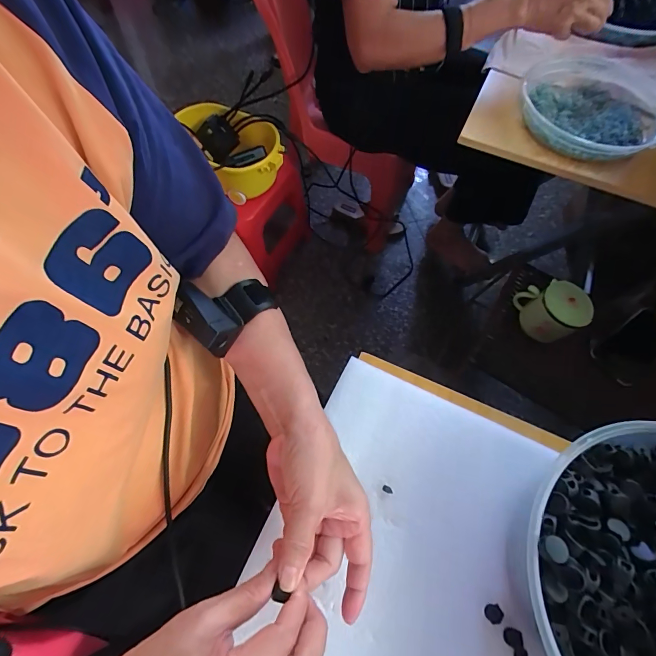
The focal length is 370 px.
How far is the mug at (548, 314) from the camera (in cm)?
64.5
